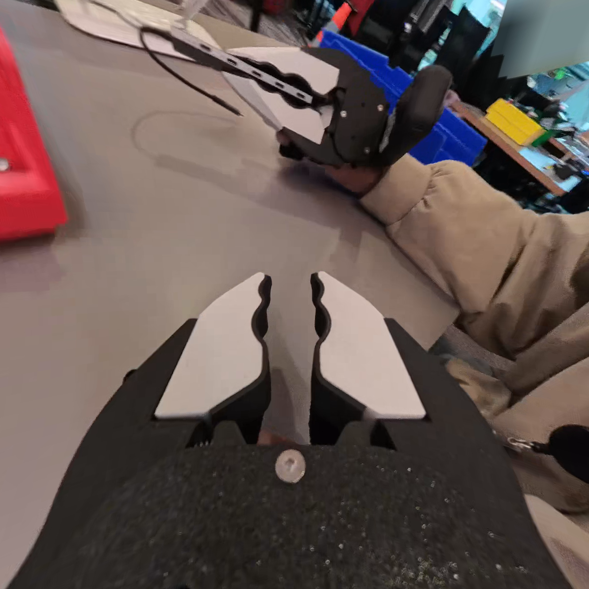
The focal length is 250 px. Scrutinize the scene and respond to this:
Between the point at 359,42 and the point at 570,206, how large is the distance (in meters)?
2.697

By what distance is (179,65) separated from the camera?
1.179ft

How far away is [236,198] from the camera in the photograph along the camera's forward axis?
0.258 meters

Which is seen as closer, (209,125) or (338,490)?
(338,490)

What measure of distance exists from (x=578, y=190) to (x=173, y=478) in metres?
3.822

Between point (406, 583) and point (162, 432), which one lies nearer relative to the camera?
point (406, 583)

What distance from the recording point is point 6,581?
9.2 cm

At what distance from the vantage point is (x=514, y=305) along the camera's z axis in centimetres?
30.1

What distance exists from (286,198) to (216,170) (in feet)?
0.268

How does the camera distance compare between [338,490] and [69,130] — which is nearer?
[338,490]

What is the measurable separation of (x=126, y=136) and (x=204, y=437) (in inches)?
11.71

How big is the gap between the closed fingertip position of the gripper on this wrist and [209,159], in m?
0.213

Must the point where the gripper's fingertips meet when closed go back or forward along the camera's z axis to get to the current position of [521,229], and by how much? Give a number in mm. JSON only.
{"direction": "forward", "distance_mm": 156}

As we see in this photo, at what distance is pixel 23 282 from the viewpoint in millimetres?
145

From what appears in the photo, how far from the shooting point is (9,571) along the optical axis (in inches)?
3.69

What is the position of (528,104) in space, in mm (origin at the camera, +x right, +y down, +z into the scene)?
(1663, -1353, 1759)

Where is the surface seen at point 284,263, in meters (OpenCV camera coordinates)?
(-0.009, -0.029, 0.236)

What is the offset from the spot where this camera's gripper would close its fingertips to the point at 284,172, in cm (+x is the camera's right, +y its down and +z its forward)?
(-1.1, -14.8, 17.7)

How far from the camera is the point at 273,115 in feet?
0.746

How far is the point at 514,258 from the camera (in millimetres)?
304

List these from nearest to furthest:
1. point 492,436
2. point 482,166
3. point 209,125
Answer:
point 492,436, point 209,125, point 482,166

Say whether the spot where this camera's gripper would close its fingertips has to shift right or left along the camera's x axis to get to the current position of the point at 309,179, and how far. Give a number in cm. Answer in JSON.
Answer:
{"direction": "right", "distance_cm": 2.2}

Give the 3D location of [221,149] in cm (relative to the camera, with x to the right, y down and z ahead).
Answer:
(-8.6, -17.1, 29.2)

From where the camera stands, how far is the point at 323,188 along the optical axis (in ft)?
1.109

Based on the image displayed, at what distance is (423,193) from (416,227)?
1.60 inches

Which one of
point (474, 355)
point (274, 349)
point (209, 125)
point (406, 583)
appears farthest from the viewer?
point (474, 355)

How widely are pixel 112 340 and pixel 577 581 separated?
334 mm
